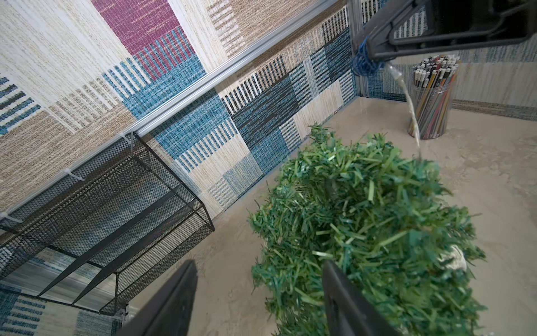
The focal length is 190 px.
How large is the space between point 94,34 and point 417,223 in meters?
0.577

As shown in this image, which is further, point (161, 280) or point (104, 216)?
point (161, 280)

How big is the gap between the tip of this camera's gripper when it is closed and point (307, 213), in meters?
0.060

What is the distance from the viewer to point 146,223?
56.6 centimetres

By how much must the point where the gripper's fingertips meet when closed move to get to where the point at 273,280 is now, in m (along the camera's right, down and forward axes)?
(0.011, 0.034, 0.048)

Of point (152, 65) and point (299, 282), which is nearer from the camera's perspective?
point (299, 282)

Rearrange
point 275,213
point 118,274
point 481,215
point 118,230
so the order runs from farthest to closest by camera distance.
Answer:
1. point 118,274
2. point 118,230
3. point 481,215
4. point 275,213

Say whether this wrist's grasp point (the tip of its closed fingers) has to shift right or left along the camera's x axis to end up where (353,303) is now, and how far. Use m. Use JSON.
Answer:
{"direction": "right", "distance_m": 0.035}

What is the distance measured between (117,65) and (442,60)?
0.737 meters

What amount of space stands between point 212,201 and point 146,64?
0.428 m

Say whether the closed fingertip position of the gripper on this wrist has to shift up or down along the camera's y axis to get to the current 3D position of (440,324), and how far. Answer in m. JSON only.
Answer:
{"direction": "down", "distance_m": 0.042}

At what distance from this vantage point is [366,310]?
64mm

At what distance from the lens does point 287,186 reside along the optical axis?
15.5cm

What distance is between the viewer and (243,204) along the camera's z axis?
0.671m

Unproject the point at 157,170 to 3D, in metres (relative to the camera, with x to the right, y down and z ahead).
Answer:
(-0.281, 0.019, 0.521)

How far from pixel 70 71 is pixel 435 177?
1.945 ft

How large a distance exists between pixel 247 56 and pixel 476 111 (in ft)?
2.153

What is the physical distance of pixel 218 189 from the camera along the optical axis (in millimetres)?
673

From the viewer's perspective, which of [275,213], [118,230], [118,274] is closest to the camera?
[275,213]

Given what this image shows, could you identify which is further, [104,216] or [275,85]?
[275,85]

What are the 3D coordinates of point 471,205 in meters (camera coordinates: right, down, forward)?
(0.438, 0.082, 0.387)

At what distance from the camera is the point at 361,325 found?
6.3 cm

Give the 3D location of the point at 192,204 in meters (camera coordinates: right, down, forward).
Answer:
(-0.214, 0.122, 0.599)

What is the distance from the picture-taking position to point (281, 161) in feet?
2.421

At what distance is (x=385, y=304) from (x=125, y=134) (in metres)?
0.517

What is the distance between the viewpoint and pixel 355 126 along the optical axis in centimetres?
70.2

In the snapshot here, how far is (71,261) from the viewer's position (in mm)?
495
